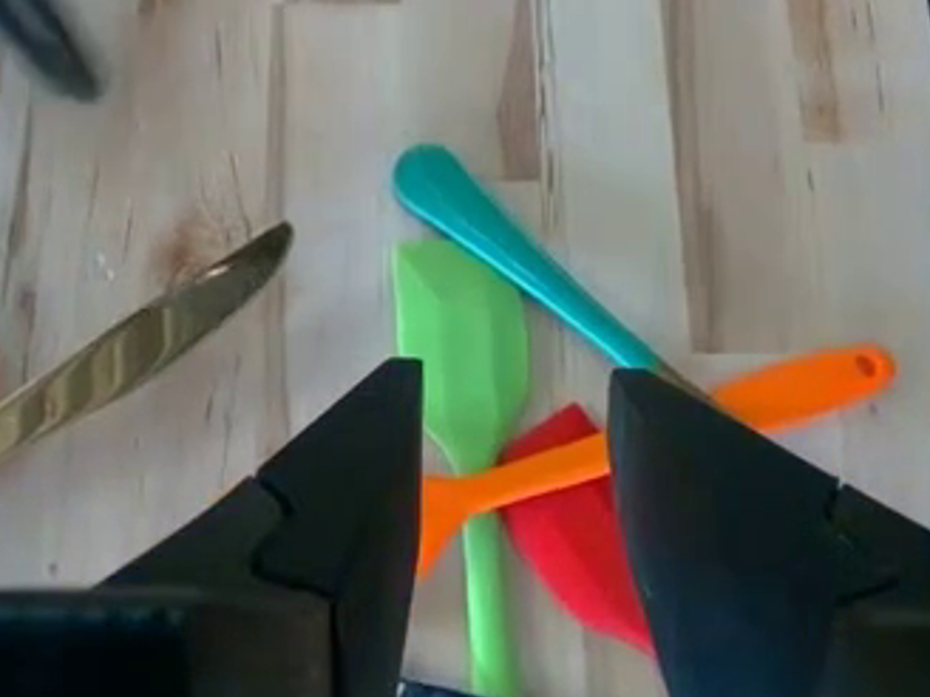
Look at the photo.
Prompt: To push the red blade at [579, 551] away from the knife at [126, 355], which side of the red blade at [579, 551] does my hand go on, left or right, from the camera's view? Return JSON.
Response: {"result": "left"}

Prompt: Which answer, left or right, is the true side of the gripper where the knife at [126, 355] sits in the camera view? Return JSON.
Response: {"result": "left"}

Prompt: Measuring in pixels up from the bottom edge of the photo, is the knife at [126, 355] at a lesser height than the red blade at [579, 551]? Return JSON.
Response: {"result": "no"}

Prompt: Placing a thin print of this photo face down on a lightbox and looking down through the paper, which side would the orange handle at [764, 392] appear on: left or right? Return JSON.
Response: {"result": "left"}

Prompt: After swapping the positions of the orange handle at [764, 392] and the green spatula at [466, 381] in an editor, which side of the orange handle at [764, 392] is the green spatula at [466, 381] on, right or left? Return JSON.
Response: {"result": "right"}

